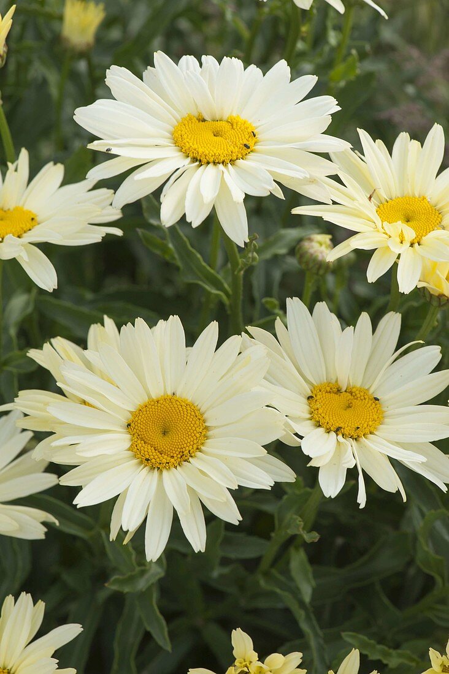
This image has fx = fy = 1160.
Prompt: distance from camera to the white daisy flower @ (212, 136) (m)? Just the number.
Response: 0.402

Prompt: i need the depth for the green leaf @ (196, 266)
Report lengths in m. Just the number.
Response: 0.451

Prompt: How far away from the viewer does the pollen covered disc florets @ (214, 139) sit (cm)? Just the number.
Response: 39.9

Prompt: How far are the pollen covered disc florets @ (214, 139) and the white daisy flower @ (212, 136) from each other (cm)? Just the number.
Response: 0.3

